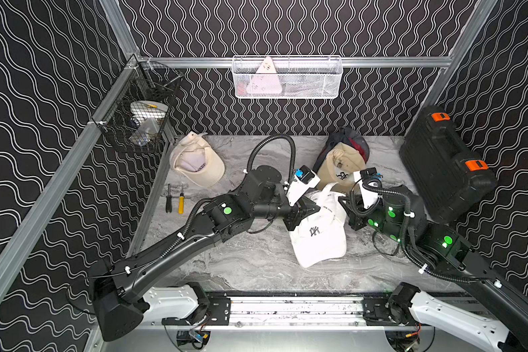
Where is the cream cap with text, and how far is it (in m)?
(192, 157), 1.138 m
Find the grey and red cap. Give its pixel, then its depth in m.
(352, 138), 1.166 m
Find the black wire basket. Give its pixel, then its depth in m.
(140, 109), 0.809 m
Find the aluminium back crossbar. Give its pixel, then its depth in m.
(144, 61), 0.927 m
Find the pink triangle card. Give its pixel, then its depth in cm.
(259, 84), 89.3 cm
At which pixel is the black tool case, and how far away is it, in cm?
(434, 153), 89.1 cm
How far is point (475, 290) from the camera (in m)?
0.44
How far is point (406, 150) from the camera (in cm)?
107.6
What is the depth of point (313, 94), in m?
0.92
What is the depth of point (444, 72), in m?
0.97
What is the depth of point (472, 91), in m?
0.87
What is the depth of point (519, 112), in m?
0.68
